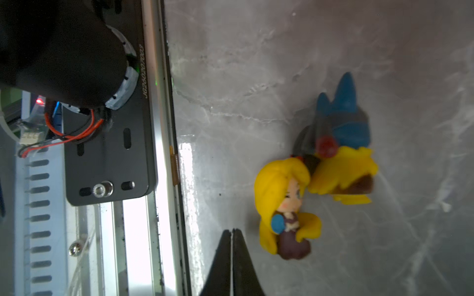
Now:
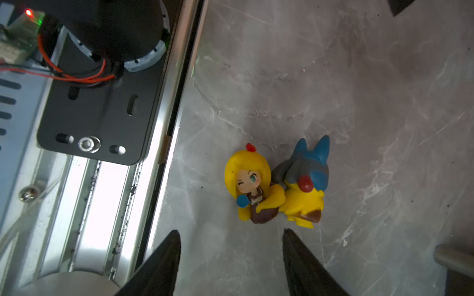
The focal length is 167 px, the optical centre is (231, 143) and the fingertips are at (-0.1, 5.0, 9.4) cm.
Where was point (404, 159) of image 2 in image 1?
out of view
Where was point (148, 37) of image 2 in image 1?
[112, 69]
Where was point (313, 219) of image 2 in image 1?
[363, 191]
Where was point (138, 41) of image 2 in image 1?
[102, 77]
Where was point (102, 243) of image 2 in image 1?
[146, 279]
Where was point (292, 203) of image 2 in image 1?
[325, 178]
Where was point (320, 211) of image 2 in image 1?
[371, 175]
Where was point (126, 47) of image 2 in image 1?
[94, 87]
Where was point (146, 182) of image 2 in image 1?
[165, 206]
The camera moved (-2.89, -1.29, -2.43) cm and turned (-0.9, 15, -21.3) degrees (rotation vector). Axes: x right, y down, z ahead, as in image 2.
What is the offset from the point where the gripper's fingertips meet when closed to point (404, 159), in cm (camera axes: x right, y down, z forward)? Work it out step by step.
In image 1: out of view, so can't triangulate
Estimated depth ≈ 20.9 cm
Right of the camera = (x - centre x) · depth / focal length = (404 - 231) · 20.9 / 167 = 21.7 cm
Down from the camera = (y - centre y) · depth / focal length = (159 - 143) · 20.9 / 167 = 2.0 cm
From the fingertips = (right, down, depth) - fingertips = (21.7, 2.0, 20.9) - (-0.1, 5.0, 9.4) = (21.8, -3.0, 11.5) cm
Between the fingers? no
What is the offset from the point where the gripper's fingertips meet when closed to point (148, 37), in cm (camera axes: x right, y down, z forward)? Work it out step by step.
In image 1: (112, 69)
Lens distortion: small
With the camera's turn undone = (112, 69) rotated by (0.9, -15, 21.3) degrees = (78, -10)
Shift in x = 78 - 148 = -70 px
Pixels from centre = 78 - 231 = -153 px
Depth = (focal length · move right - pixels from centre · move ahead) / shift = (167 · (-2.89) - (-153) · (-2.43)) / (-70) = (-482.63 - 371.79) / (-70) = -854.42 / (-70) = 12.2 cm
Right of the camera ≈ -6.0 cm
Down from the camera ≈ -7.3 cm
From the fingertips = (right, down, depth) - fingertips = (-6.0, -7.3, 12.2) - (-0.1, 5.0, 9.4) = (-5.9, -12.3, 2.8) cm
Between the fingers? no
